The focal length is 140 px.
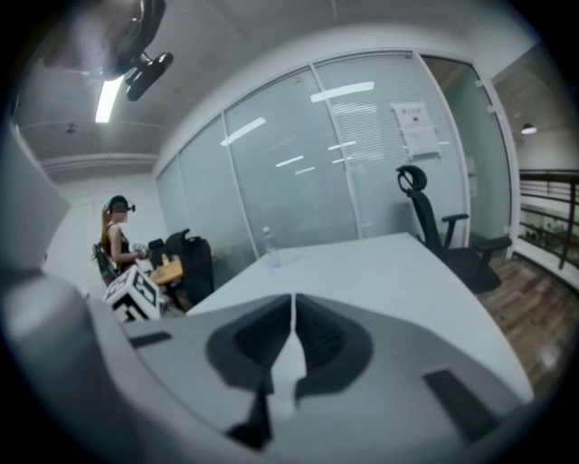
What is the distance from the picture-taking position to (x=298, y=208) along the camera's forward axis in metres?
1.21

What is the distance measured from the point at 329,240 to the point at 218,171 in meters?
1.45

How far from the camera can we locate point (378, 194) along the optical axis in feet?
3.17

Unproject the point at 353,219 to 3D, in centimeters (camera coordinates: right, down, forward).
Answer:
(50.0, -6.8, 108.0)

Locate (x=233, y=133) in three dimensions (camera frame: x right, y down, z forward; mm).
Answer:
(-648, -1027, 1241)

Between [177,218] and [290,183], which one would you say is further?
[177,218]

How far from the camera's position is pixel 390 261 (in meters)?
0.50

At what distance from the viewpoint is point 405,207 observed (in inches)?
35.95

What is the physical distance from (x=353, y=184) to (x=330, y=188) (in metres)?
0.19

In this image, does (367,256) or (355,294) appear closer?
(355,294)

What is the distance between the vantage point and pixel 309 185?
3.709 feet

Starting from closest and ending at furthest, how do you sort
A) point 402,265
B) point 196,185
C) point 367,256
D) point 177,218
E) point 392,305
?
1. point 392,305
2. point 402,265
3. point 367,256
4. point 196,185
5. point 177,218

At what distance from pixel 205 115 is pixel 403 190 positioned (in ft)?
7.65

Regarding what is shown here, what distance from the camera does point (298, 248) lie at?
3.199 feet

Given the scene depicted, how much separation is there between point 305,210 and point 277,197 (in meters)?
0.30

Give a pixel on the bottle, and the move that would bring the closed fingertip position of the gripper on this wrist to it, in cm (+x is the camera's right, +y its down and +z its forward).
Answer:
[269, 246], offset (-12.5, 4.6, 62.6)

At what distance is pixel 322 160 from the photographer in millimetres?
1047

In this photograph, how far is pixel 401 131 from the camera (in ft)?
2.56
